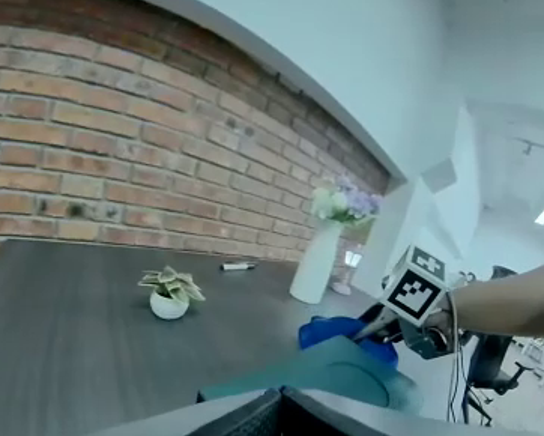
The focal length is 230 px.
Between point 414,197 and point 382,322, what's closest to the camera?
A. point 414,197
B. point 382,322
B.
Between point 290,313 and point 417,217, what's closest to the camera?
A. point 417,217
B. point 290,313
B.
Between point 242,343 and point 319,354, what's closest to the camera?
A. point 242,343
B. point 319,354
B.
